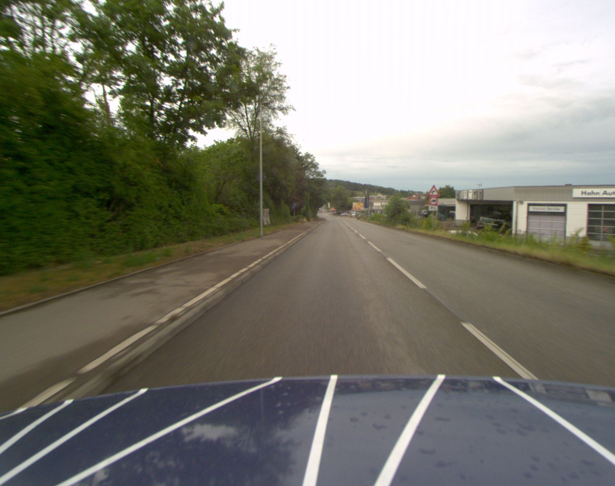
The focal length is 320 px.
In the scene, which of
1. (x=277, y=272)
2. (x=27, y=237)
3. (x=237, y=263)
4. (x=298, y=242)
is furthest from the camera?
(x=298, y=242)

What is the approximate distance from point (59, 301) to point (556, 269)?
10.5m

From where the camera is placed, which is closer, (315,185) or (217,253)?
(217,253)

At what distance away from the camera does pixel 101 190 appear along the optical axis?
9.13 m

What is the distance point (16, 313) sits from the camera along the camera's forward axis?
205 inches

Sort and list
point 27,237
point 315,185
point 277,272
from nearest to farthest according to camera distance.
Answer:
point 27,237
point 277,272
point 315,185

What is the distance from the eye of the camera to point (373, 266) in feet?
31.4

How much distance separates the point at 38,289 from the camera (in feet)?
20.7

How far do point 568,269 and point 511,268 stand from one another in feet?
4.95

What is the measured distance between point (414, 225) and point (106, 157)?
2113cm

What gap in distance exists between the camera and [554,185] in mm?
26614

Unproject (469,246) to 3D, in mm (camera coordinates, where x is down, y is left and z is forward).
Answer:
(137, -6789, 12668)

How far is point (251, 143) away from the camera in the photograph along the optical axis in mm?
24151

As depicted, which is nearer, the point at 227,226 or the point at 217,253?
the point at 217,253

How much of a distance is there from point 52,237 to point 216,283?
3.91 meters

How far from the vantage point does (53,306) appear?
5650 millimetres

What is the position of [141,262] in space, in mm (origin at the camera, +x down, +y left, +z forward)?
(462, 4289, 8829)

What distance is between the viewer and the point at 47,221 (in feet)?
25.1

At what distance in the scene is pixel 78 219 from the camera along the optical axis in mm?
8532

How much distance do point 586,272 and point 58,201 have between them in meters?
12.2

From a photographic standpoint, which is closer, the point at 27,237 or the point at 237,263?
the point at 27,237

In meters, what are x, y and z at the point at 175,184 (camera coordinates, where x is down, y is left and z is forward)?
(-2.62, 5.79, 14.50)

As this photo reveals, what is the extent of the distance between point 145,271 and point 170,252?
3.71 m
